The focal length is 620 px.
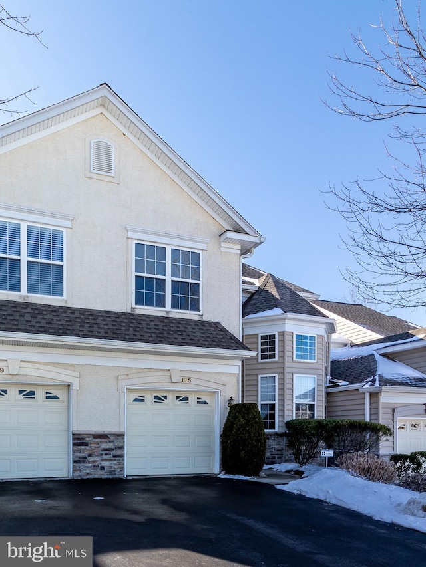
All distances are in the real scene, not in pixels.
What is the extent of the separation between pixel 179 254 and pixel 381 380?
27.3 ft

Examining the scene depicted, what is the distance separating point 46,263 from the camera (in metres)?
14.1

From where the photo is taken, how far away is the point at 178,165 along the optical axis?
16047 millimetres

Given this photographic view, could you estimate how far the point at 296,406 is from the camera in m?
19.2

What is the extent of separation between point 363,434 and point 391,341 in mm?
6885

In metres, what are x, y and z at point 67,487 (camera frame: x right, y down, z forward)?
(-2.79, 3.92, 12.00)

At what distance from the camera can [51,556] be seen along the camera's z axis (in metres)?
7.22

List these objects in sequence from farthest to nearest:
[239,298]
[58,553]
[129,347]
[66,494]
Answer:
1. [239,298]
2. [129,347]
3. [66,494]
4. [58,553]

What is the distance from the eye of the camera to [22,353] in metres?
13.1

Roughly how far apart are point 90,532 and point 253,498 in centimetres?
415

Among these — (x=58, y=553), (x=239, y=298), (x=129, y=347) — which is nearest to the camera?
(x=58, y=553)

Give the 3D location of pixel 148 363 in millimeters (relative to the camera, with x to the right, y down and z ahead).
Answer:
(-1499, 1880, 14586)

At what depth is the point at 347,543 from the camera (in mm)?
8750

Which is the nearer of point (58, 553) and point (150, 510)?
point (58, 553)

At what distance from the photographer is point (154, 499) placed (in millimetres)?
11117

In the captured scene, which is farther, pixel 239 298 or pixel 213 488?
pixel 239 298

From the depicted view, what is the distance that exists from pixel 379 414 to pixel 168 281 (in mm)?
8577

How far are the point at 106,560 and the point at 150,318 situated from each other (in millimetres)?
8349

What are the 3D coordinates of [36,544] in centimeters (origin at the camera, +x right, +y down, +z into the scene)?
(-214, 316, 756)

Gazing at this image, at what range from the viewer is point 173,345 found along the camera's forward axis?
14492 mm

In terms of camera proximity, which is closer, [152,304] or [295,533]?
[295,533]

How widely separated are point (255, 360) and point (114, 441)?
273 inches

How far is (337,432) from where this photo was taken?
17.0 m
